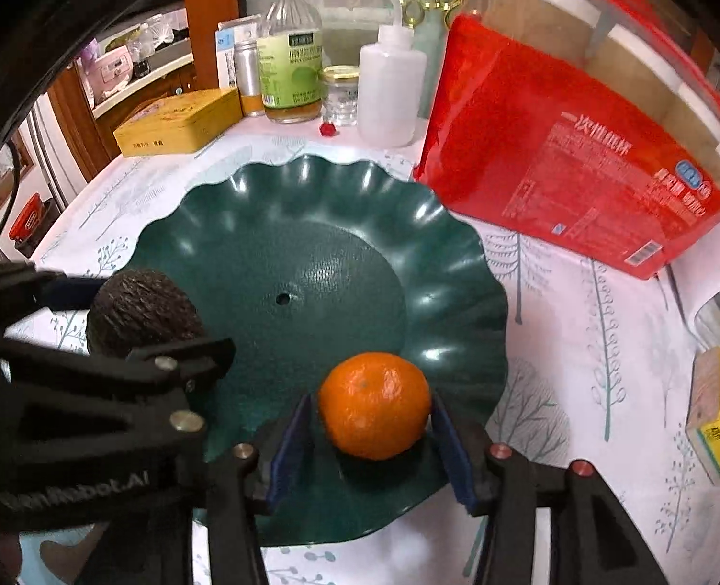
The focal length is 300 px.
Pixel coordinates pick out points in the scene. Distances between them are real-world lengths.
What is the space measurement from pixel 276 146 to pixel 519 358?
0.937 ft

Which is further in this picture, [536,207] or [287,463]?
[536,207]

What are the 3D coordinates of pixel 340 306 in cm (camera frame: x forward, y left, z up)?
(15.9, 1.1, -0.8)

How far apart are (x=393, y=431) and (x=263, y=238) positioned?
5.72 inches

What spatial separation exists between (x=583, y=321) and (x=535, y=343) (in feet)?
0.18

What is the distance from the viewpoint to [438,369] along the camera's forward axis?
0.13 metres

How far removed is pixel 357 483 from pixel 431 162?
20.5cm

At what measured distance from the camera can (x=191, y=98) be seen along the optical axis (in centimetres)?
27.2

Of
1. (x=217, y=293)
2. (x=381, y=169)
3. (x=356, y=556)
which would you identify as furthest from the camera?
(x=381, y=169)

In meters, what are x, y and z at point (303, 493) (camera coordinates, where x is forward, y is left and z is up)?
(0.101, 0.025, -0.084)

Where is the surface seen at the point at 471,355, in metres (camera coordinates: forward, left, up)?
(0.133, -0.054, -0.030)

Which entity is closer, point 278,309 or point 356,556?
point 356,556

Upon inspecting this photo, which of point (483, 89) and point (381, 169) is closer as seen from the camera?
point (483, 89)

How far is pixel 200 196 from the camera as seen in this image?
0.608 ft

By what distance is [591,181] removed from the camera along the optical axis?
137mm

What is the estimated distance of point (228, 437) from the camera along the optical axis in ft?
0.39

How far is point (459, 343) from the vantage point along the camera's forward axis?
0.457ft

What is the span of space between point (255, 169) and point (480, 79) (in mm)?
165

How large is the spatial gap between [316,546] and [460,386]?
0.10 meters

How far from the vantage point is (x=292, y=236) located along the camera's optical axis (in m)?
0.18

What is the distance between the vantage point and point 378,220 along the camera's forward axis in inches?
7.46

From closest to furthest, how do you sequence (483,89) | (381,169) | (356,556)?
1. (356,556)
2. (483,89)
3. (381,169)

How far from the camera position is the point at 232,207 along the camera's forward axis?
0.629ft
